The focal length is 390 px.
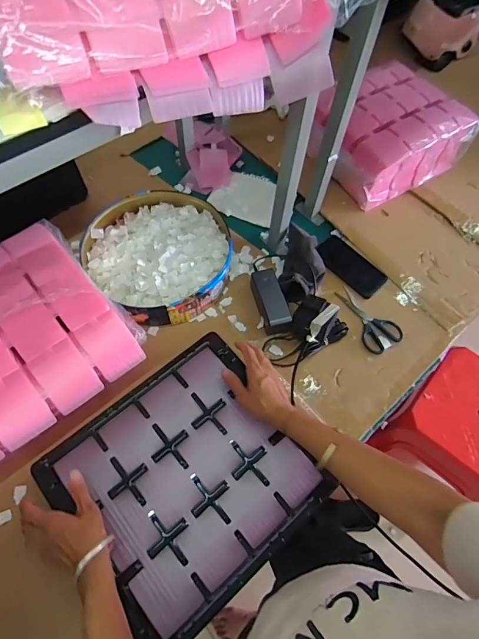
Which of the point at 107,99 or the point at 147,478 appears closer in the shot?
the point at 107,99

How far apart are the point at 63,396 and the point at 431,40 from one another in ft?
4.75

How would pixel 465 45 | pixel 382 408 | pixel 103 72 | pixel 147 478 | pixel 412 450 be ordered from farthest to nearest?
pixel 465 45
pixel 412 450
pixel 382 408
pixel 147 478
pixel 103 72

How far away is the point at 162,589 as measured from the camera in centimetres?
55.5

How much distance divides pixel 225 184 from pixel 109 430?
2.087 feet

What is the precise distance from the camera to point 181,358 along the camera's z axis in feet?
2.30

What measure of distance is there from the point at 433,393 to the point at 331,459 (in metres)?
0.61

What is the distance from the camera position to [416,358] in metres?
0.78

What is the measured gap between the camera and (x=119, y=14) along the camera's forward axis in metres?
0.38

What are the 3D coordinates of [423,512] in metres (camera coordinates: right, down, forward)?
(0.201, 0.210, 0.428)

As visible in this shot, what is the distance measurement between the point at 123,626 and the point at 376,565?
362mm

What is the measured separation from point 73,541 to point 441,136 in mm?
1043

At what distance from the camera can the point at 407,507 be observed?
0.44 m

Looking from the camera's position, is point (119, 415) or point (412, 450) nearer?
point (119, 415)

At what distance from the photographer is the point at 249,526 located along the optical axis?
1.945ft

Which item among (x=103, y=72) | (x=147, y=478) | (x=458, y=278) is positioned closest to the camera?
(x=103, y=72)

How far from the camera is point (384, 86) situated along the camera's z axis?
0.94 m

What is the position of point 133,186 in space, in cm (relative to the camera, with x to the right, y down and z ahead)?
(-25.5, -32.2, 94.8)

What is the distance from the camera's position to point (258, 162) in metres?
1.03

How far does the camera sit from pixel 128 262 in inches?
31.77

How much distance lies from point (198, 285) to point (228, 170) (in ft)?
1.22

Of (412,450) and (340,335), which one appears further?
(412,450)

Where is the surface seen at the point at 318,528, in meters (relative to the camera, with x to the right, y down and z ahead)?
(0.134, 0.353, 0.664)
